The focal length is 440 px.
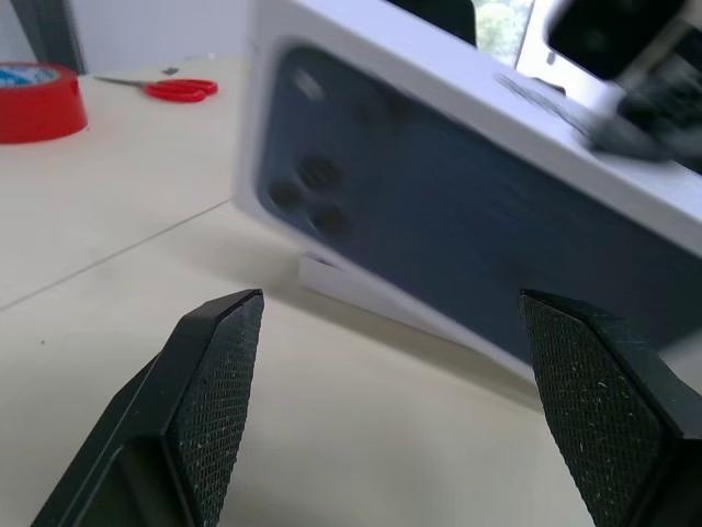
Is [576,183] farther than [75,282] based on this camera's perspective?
No

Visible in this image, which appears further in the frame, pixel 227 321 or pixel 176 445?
pixel 227 321

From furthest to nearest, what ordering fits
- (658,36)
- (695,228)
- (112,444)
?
1. (658,36)
2. (695,228)
3. (112,444)

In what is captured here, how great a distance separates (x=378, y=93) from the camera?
0.130 meters

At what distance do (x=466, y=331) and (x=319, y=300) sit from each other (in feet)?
0.308

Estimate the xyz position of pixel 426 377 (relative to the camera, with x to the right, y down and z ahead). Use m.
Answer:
(0.035, 0.053, 0.205)

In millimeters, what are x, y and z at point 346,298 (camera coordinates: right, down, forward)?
(-3, 18, 242)

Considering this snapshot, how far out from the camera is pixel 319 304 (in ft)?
0.795

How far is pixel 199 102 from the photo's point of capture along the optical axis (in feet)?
1.796

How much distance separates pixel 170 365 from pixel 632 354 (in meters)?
0.072

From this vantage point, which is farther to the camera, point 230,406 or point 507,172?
point 507,172

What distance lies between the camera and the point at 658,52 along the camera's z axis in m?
0.154

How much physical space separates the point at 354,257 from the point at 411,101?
6.8 cm

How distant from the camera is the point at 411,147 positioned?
0.135 metres

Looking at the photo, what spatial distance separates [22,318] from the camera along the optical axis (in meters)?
0.216

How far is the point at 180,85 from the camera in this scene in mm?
563

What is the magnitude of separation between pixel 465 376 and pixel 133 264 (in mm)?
201

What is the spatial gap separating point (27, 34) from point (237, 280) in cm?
88.4

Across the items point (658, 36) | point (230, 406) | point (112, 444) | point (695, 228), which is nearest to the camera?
point (112, 444)

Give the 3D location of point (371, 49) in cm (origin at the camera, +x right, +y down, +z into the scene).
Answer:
(0.6, -6.4, 12.7)

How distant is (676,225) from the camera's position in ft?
0.385

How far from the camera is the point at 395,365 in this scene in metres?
0.209
